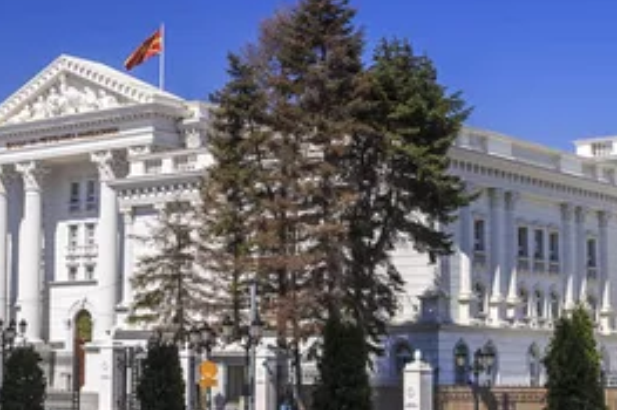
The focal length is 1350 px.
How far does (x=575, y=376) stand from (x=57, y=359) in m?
55.9

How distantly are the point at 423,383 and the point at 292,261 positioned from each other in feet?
31.1

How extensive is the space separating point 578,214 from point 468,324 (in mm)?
16148

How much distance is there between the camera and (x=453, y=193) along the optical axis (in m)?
50.8

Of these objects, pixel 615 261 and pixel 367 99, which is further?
pixel 615 261

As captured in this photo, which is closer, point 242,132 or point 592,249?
point 242,132

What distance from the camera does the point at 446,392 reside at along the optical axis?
47.1m

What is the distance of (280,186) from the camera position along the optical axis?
48.4m

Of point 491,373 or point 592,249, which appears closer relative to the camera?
point 491,373

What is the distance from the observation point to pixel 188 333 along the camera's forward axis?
51.9 m

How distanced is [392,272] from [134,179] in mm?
26914

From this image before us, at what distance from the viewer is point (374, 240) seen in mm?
53626

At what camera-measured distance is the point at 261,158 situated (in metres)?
49.9

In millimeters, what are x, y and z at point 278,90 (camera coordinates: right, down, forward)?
(-1109, -4151, 48824)

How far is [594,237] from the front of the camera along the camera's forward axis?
258 ft

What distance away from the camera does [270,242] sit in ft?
155

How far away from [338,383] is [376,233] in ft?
114

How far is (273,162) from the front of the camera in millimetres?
49902

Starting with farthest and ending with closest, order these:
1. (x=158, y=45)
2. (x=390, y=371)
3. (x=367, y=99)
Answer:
(x=158, y=45) → (x=390, y=371) → (x=367, y=99)

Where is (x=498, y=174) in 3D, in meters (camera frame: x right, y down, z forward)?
(9.80, -1.57, 70.44)

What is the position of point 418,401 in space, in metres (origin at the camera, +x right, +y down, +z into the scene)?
(3.16, 5.66, 38.92)

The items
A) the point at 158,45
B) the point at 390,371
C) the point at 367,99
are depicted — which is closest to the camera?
the point at 367,99

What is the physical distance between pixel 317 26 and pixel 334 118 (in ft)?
10.9
